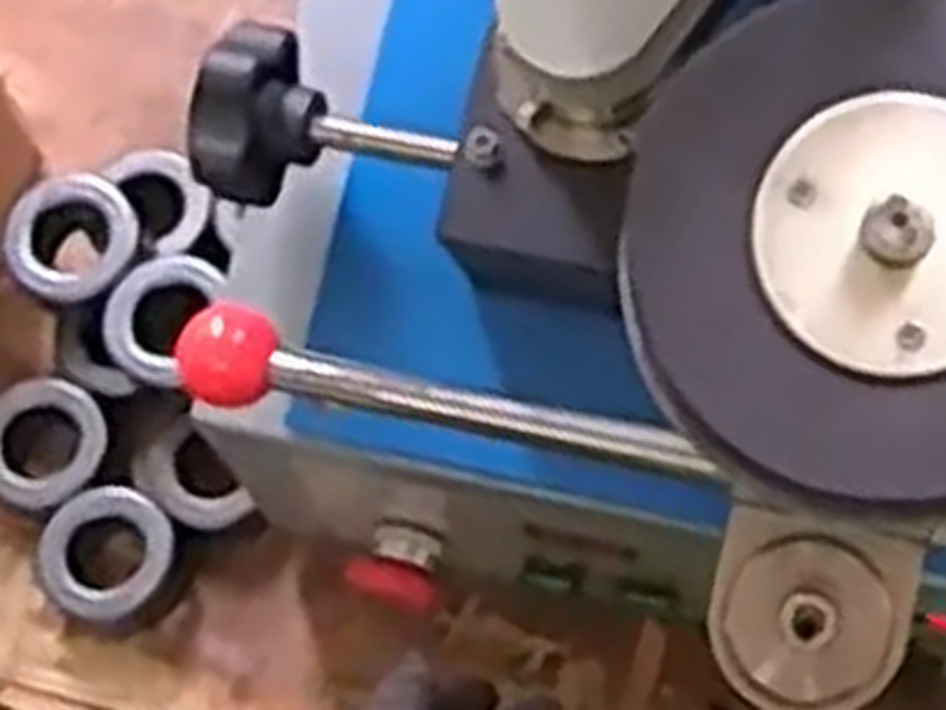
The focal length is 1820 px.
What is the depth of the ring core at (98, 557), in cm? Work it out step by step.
Opposite edges: (34, 555), (179, 555)
Physical span ≈ 6.7 cm
Apparent span = 179 - 34 = 145 px
Distance = focal length × physical span / apparent span = 1820 × 6.7 / 145 = 84.1 cm
